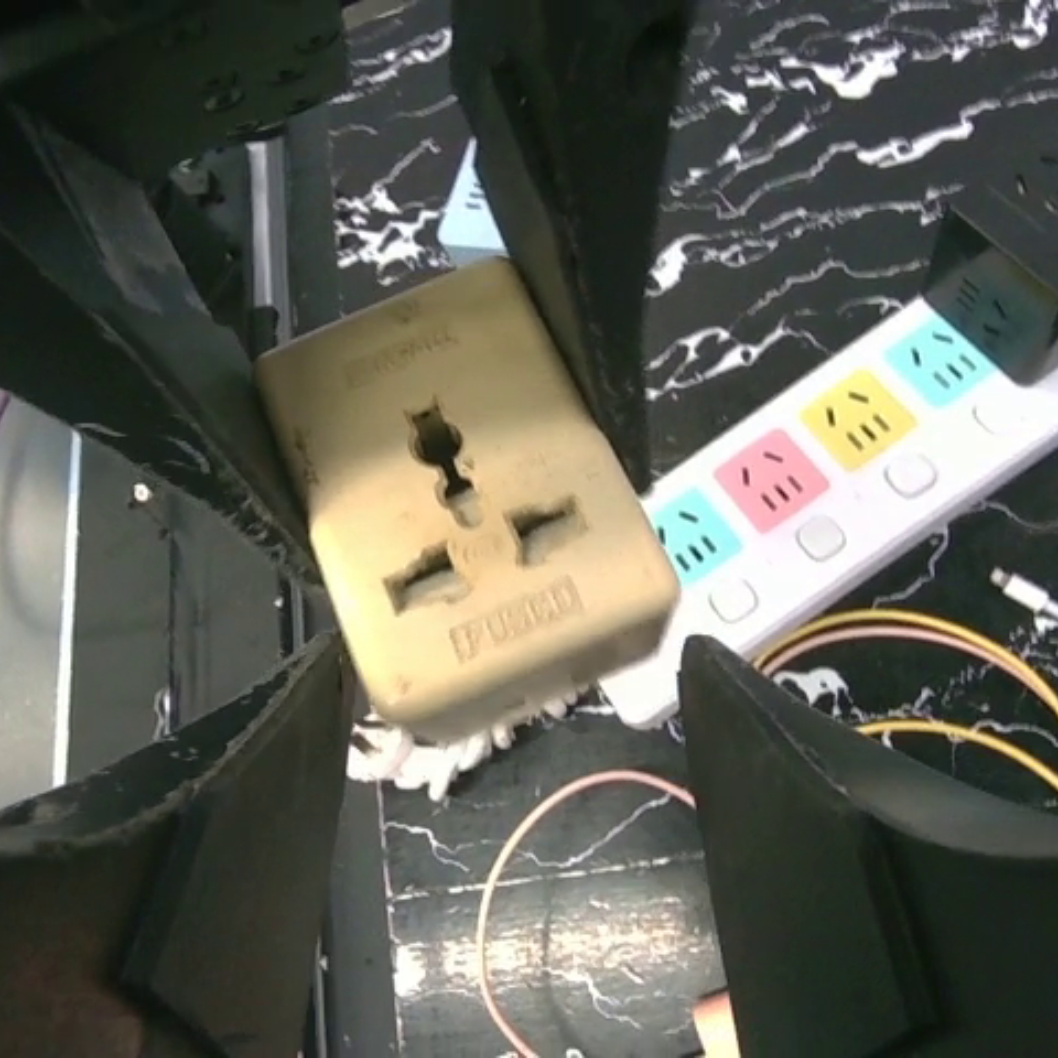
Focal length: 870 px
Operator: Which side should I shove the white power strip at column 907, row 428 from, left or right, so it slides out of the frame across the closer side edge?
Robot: left
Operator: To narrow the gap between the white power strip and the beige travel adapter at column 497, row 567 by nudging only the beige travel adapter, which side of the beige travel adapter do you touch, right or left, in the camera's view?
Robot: left
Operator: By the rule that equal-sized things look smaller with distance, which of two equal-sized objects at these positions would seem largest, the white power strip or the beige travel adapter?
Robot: the beige travel adapter
